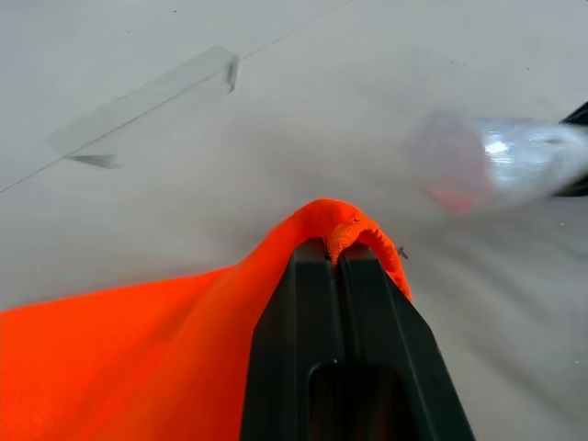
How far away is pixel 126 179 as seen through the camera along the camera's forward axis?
22.0 cm

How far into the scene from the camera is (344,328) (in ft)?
0.205

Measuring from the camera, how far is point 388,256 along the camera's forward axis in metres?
0.094

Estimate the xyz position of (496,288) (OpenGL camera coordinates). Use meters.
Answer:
(0.113, -0.036, -0.202)

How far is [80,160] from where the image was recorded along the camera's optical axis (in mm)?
223

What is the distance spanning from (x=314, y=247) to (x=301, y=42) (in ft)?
1.011

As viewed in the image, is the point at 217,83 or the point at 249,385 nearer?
the point at 249,385

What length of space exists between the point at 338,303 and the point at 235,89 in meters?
0.257

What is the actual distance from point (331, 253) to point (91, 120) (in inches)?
9.25

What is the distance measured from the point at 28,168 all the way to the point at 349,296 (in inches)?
9.01

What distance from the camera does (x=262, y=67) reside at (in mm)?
307

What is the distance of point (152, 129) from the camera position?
0.249 m

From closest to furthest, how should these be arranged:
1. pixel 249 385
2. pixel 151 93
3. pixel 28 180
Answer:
pixel 249 385 → pixel 28 180 → pixel 151 93

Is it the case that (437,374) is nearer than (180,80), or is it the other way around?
(437,374)

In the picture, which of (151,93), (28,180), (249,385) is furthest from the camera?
(151,93)

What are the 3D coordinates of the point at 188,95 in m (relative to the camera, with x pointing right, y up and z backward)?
(-0.080, 0.099, -0.275)

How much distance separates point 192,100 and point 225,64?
0.055m

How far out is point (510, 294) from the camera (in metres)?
0.201

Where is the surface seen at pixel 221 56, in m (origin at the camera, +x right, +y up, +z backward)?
(-0.062, 0.144, -0.309)

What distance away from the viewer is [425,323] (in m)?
0.065

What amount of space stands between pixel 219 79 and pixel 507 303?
0.256m

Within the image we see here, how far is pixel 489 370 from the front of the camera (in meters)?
0.176

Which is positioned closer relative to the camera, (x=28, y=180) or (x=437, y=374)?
(x=437, y=374)
